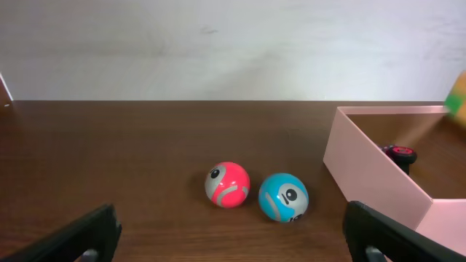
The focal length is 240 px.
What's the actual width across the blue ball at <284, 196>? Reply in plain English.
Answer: Approximately 5.7 centimetres.
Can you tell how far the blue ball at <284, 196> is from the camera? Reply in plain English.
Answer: 26.7 centimetres, roughly.
